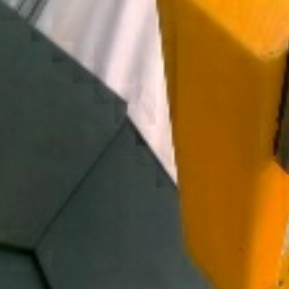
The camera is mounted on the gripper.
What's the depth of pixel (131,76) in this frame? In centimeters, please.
82.3cm

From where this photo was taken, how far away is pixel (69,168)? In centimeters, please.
57.1cm

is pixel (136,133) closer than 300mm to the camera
nope

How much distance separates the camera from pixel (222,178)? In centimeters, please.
15.5cm

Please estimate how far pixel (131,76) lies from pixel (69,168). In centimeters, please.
29.1cm

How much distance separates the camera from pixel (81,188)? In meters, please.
0.578m

